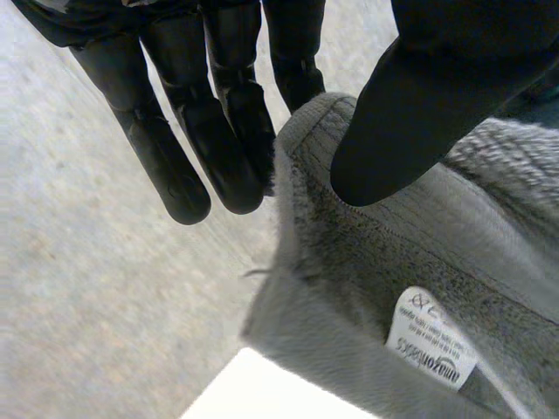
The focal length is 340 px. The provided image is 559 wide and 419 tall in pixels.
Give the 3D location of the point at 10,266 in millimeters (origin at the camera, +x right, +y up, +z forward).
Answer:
(-441, -89, 556)

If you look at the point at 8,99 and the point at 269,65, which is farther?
the point at 269,65

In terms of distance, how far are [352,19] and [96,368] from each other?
38.00 inches

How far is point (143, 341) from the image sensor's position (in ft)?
2.067

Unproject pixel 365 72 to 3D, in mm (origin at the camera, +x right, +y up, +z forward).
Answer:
(220, 364, 883)

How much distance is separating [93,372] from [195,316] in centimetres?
19.2

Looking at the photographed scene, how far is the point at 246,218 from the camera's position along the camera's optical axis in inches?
28.69

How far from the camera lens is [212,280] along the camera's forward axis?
69.0 centimetres

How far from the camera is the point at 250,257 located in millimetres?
726

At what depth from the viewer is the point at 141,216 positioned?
644mm

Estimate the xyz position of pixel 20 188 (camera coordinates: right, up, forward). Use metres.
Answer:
(-0.435, 0.039, 0.568)

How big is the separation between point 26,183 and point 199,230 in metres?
0.301

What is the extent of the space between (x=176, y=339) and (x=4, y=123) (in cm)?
47.8

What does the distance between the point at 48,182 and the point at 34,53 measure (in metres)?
0.225

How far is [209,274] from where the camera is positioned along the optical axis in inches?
27.09

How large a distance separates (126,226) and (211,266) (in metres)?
0.179

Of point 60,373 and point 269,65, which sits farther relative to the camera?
point 269,65

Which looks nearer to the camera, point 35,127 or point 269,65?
point 35,127

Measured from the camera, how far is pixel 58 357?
0.574m

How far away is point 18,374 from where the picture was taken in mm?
552

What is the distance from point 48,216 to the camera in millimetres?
582
